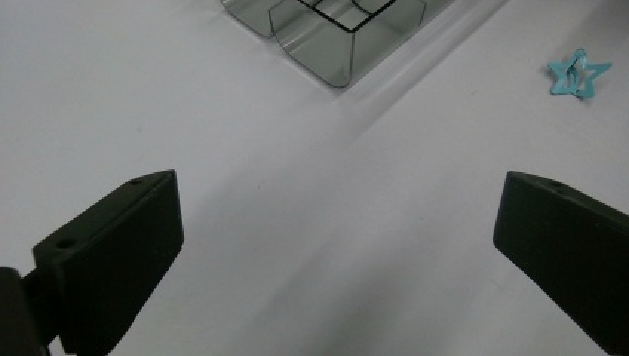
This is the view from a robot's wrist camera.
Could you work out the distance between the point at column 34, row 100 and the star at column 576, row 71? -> roughly 12.4 inches
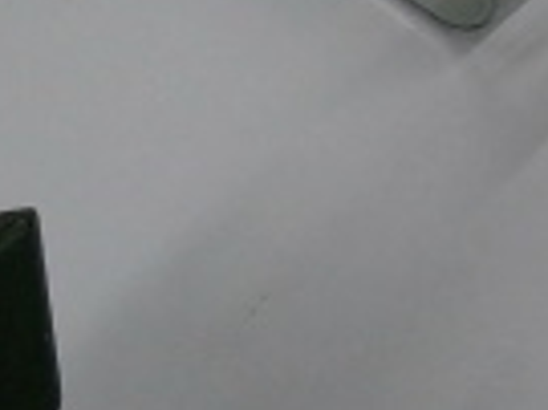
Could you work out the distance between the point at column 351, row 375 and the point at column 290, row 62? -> roughly 2.7 inches
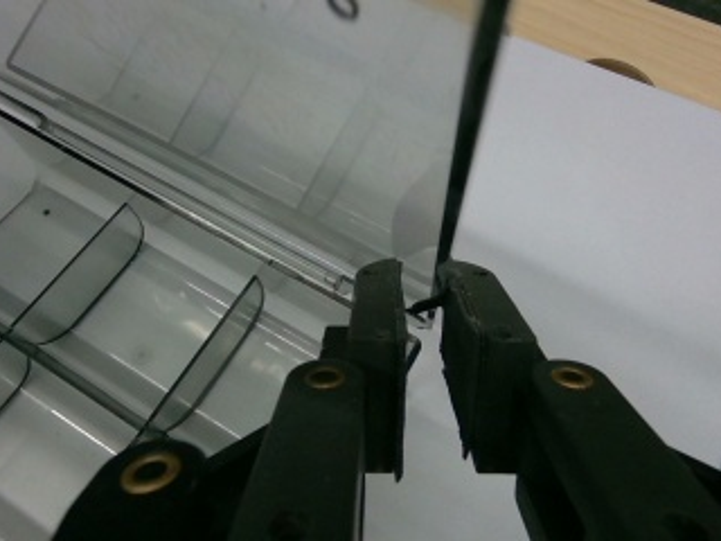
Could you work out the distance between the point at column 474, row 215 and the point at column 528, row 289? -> roughly 1.5 inches
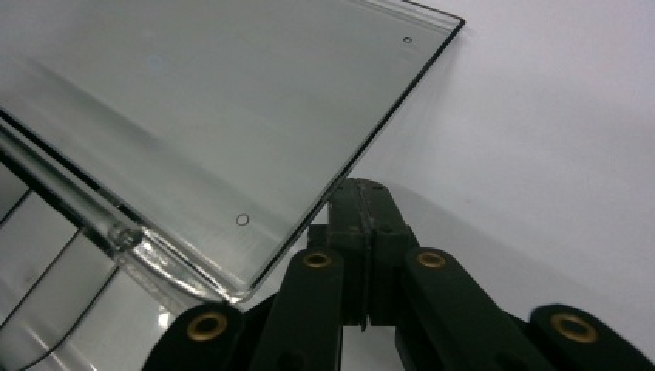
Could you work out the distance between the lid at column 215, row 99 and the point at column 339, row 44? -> roughly 2.2 inches
